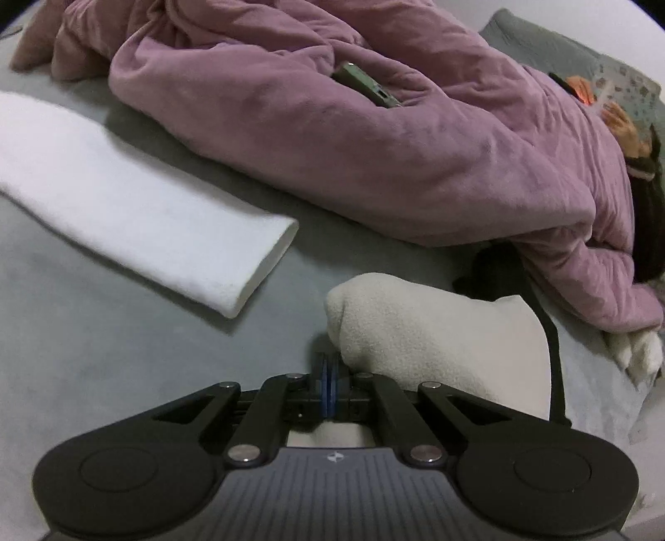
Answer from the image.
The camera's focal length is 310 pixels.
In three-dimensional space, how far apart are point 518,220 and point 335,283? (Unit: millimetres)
roughly 152 millimetres
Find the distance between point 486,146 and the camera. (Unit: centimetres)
Estimated at 16.7 centimetres.
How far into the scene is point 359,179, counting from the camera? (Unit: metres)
Estimated at 0.172 metres.
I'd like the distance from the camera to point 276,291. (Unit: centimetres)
Approximately 18.1 centimetres.
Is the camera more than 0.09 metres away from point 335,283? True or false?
true
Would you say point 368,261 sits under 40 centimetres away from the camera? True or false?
true
